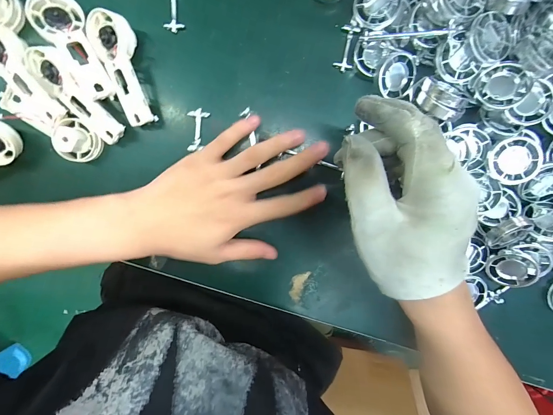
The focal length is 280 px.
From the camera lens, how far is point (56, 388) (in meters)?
0.215

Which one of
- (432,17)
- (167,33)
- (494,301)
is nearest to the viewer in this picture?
(432,17)

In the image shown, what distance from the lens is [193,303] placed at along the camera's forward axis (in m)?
0.379

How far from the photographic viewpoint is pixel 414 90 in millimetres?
247

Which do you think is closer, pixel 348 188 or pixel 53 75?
pixel 348 188

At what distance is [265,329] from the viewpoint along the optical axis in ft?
1.239

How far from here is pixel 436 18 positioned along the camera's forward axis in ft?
0.745

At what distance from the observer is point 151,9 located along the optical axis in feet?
0.824

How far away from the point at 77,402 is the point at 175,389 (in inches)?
2.93

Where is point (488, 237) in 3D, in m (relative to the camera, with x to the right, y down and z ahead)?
(0.198, 0.028, 0.258)

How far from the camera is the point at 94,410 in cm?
21.5

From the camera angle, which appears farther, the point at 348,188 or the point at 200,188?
the point at 200,188

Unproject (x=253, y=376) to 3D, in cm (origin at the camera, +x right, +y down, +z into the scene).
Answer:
(-1.9, 13.7, 22.5)

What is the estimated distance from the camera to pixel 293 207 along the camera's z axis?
0.252m

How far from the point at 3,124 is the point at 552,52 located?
1.545 feet

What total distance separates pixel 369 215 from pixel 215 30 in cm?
22.0

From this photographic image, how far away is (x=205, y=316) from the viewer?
1.234 ft

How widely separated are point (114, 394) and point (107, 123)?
0.755 feet

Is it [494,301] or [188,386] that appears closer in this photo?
[188,386]

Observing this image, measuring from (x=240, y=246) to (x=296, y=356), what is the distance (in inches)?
8.66

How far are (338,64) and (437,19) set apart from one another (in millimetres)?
83

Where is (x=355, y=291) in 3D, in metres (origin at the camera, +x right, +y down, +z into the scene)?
(0.083, 0.089, 0.291)

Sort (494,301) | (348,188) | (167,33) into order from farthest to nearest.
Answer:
(494,301) > (167,33) > (348,188)
